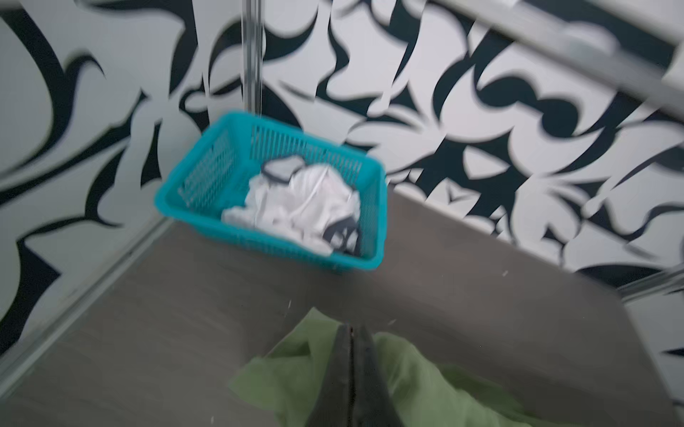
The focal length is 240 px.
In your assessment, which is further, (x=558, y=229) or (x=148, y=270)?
(x=558, y=229)

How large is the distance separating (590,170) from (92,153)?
3.067ft

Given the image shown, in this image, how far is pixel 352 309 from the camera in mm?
431

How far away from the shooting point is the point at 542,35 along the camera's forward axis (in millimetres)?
401

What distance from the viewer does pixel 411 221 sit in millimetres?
615

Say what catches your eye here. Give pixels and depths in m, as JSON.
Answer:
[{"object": "basket", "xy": [174, 199], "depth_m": 0.359}]

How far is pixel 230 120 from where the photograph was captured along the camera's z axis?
0.488 meters

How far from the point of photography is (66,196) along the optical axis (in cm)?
32.1

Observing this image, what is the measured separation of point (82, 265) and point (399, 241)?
22.36 inches

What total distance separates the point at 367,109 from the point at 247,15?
310mm

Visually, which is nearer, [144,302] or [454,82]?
[144,302]

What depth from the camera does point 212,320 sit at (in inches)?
14.13

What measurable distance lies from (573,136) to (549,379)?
0.466 metres

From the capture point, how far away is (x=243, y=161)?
56.0 cm

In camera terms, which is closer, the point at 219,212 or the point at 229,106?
the point at 219,212

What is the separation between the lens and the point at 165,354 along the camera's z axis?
0.321 m

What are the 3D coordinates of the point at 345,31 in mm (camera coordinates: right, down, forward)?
(-6, -338, 494)

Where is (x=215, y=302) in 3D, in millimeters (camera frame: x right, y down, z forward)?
(-208, 141, 374)
